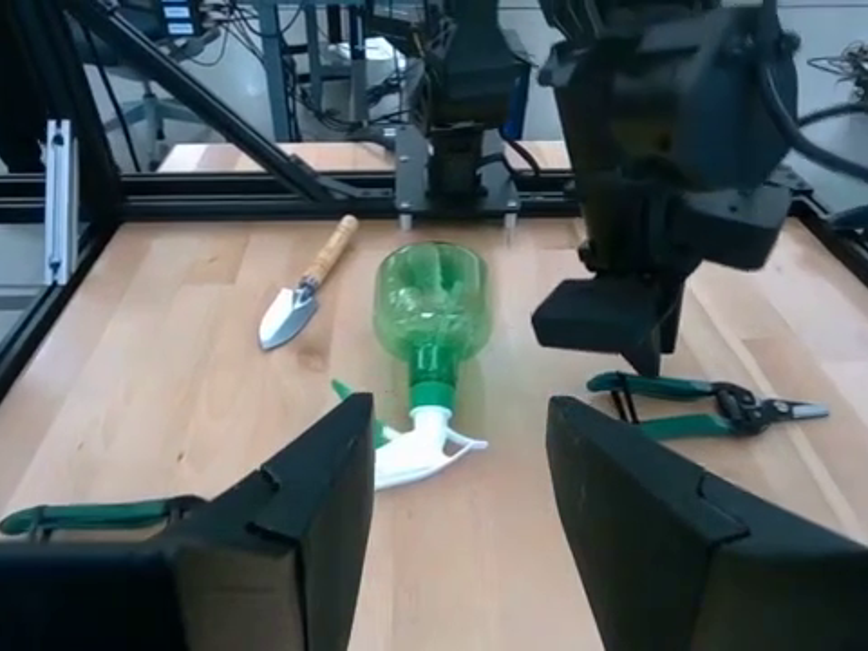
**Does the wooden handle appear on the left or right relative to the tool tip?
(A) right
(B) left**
B

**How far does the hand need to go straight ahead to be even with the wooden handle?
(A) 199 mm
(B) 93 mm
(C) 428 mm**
C

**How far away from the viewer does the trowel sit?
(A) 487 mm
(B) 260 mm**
A

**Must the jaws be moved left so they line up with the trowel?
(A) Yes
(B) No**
A

